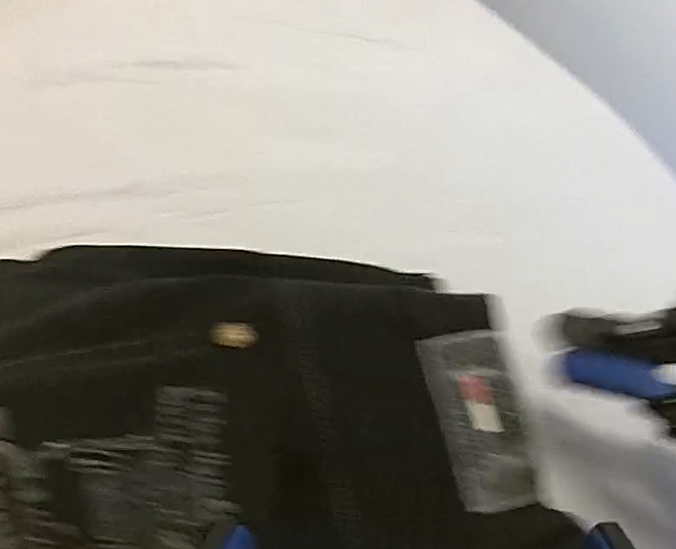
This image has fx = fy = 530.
distance from the pants at column 261, row 444 to point column 272, row 98 is roughly 318 mm
In this image, the depth of the pants at column 261, row 444 is roughly 221 mm.
In the depth comparison of point column 543, row 170 and point column 55, row 176, the closer one is point column 55, row 176.
